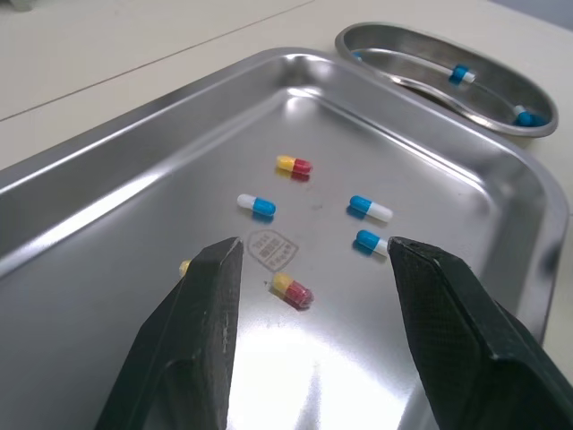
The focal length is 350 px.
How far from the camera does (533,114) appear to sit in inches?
10.82

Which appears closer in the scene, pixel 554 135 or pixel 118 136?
pixel 118 136

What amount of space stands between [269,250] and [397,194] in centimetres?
8.9

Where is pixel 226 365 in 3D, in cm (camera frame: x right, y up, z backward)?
(-1.3, -3.3, -7.7)

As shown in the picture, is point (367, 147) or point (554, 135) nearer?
point (367, 147)

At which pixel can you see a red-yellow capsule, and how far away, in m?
[293,291], 0.154 m

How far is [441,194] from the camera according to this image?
215mm

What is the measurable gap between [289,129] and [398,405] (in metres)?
0.170

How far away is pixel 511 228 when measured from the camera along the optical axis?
0.191 m

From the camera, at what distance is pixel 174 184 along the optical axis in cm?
18.9

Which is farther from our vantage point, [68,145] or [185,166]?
[185,166]

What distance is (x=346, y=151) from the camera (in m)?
0.229

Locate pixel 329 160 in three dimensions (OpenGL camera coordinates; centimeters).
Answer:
(2.6, 3.4, -22.1)

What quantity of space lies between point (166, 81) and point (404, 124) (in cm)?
16.9

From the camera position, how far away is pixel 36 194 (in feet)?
0.495

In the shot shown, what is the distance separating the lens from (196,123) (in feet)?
0.684

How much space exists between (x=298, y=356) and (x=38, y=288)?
0.109 m

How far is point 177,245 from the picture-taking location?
0.165 m
